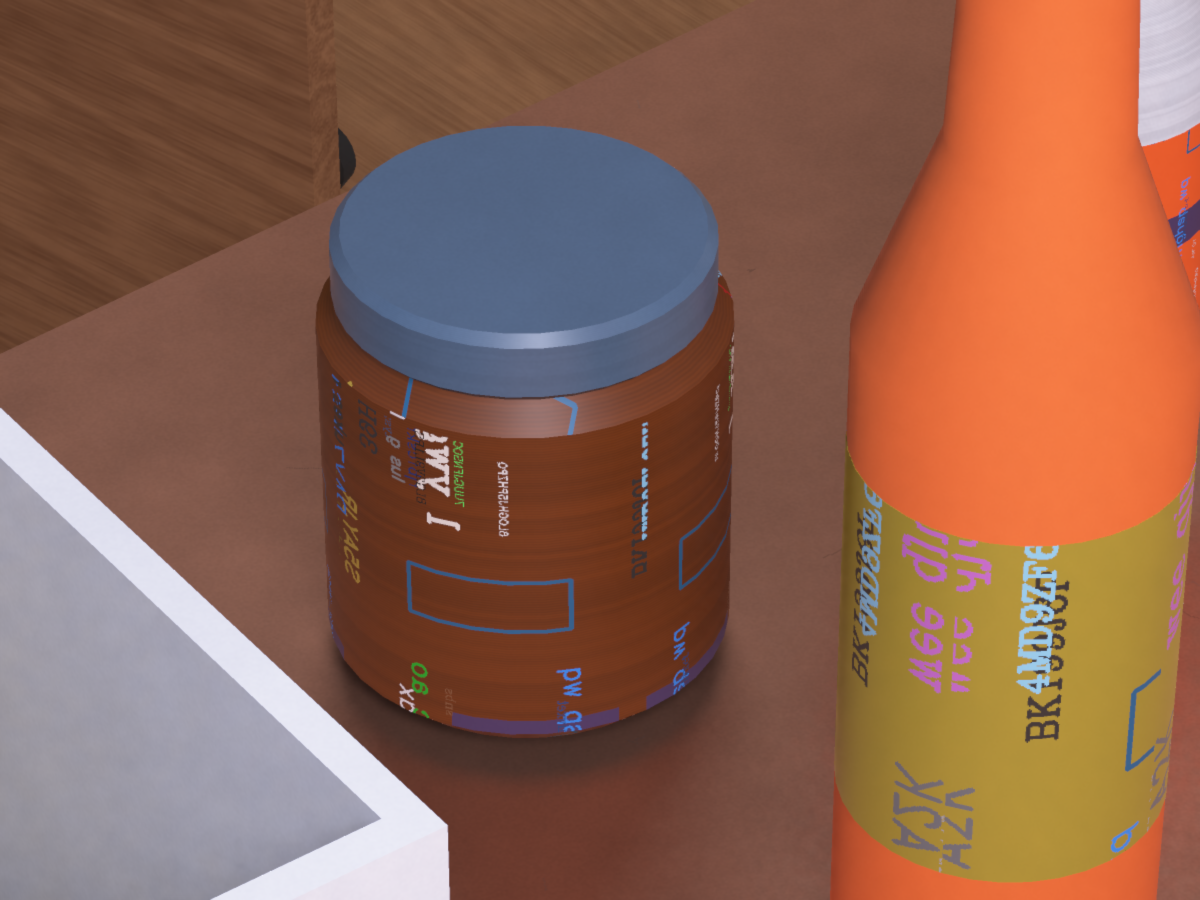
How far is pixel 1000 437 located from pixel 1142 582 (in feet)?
0.147

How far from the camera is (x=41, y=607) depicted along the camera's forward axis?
0.667 m

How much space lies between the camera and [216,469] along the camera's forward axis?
1.023 metres

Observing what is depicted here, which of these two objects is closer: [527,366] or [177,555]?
[527,366]

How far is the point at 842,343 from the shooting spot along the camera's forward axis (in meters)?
1.058

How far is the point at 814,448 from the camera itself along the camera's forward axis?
1.028 m

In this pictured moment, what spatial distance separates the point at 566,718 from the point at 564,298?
0.090 meters

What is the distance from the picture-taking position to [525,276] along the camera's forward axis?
0.908m

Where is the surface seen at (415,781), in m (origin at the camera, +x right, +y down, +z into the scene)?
(-0.036, 0.064, 0.943)

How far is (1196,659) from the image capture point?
97.2 cm

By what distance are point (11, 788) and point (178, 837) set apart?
53 millimetres

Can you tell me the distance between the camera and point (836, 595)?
0.988 m

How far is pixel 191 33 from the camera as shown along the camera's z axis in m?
1.703

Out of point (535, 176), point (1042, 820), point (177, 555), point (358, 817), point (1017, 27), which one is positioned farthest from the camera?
point (177, 555)

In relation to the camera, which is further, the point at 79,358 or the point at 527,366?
the point at 79,358

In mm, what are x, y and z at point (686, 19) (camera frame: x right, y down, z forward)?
(51, -253, 2870)

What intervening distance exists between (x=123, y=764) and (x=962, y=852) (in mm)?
234
